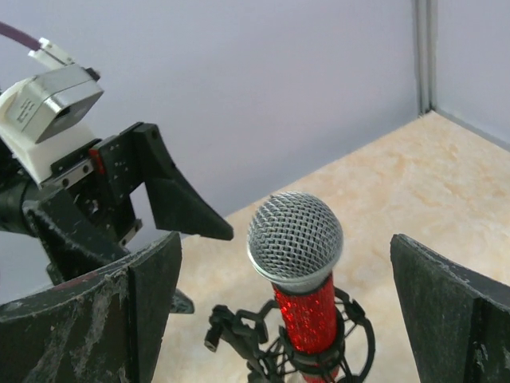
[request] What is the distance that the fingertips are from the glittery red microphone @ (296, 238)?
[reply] I'd put it at 2.4 centimeters.
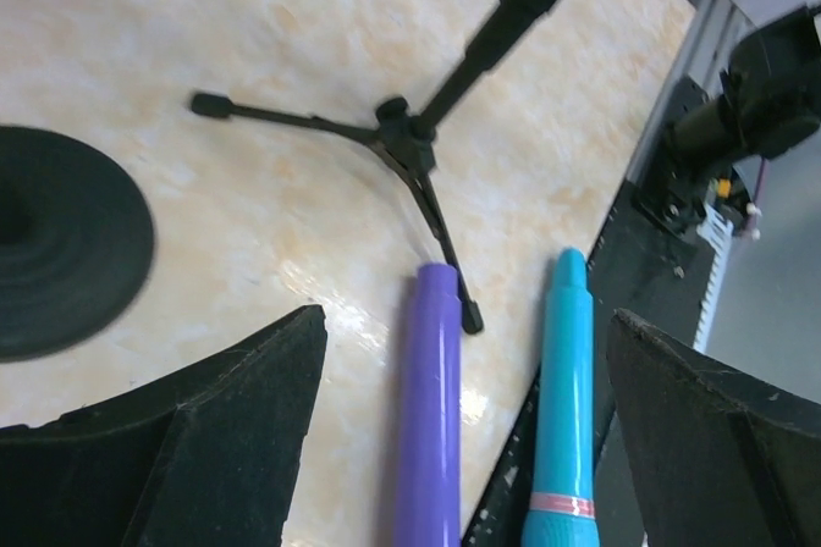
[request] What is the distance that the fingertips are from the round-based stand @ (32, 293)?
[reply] I'd put it at 20.3 centimeters.
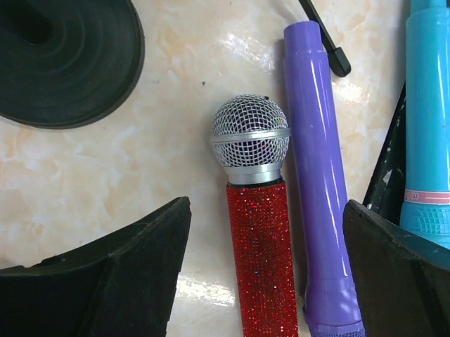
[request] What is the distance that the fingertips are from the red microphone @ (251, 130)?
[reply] I'd put it at 4.7 centimeters.
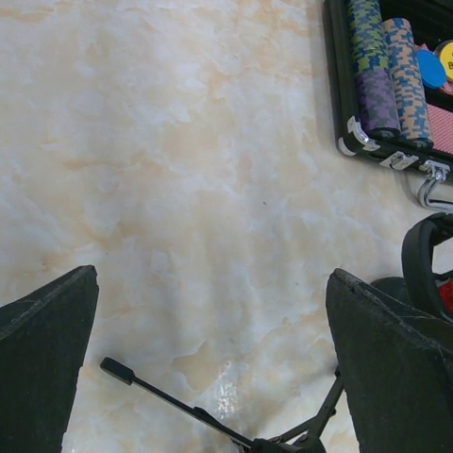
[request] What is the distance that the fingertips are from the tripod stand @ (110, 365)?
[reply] I'd put it at 13.9 centimeters.
